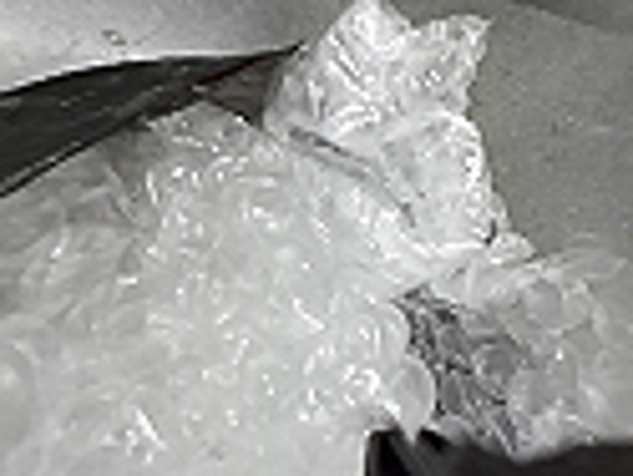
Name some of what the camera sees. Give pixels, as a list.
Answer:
- trash bag (83, 103)

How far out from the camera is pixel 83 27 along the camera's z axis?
646mm

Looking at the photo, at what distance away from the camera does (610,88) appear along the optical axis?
4.201 ft

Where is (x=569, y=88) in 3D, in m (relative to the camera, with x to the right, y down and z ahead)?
(0.660, -0.390, 1.193)

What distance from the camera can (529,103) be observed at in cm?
112.1

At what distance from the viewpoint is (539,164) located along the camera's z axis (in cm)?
115.2

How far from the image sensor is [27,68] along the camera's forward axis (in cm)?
62.3

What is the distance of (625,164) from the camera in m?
1.335

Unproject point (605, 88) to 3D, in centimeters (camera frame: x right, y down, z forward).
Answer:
(80.2, -41.6, 127.0)

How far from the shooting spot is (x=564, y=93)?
3.891ft

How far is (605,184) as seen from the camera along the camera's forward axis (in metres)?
1.292
